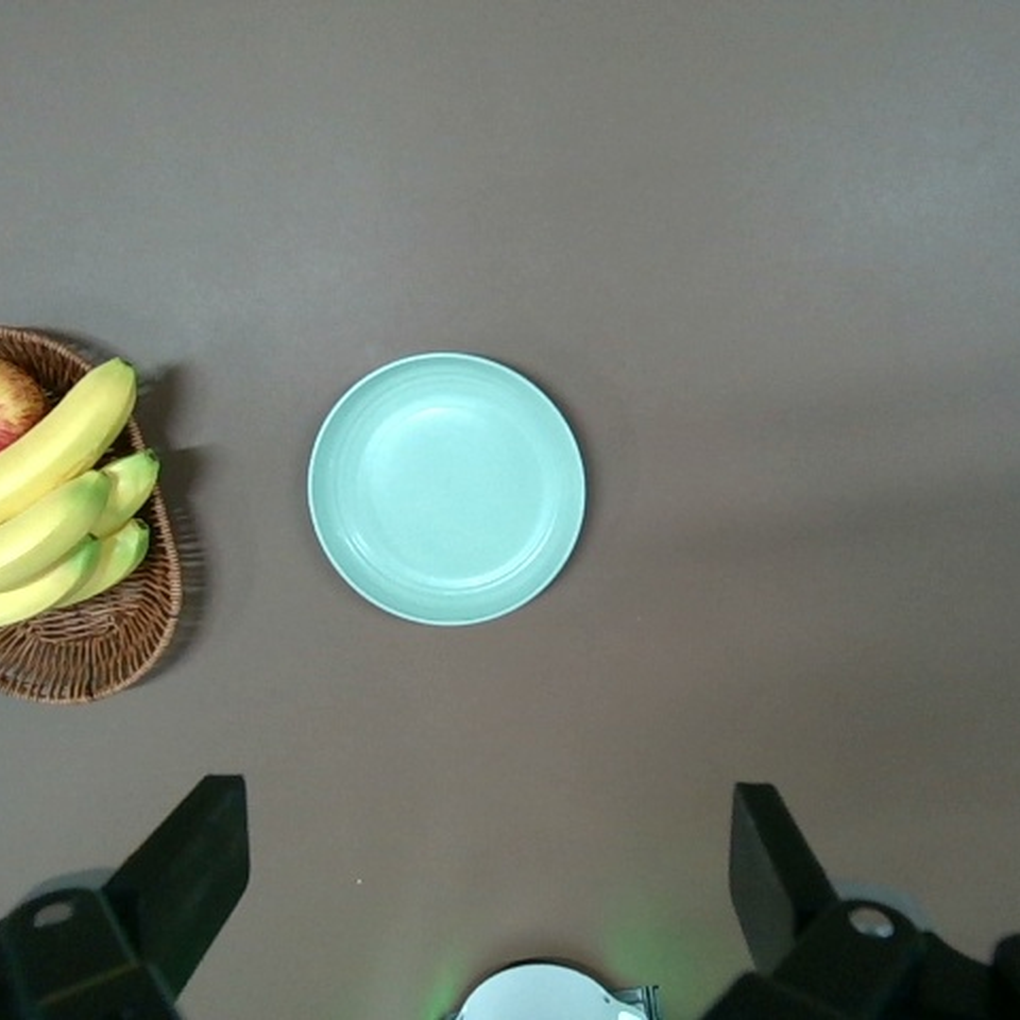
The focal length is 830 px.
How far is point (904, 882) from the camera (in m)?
0.687
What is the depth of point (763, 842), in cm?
12.8
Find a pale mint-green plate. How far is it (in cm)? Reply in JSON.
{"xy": [447, 489], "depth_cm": 60.8}
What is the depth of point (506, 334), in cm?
59.0
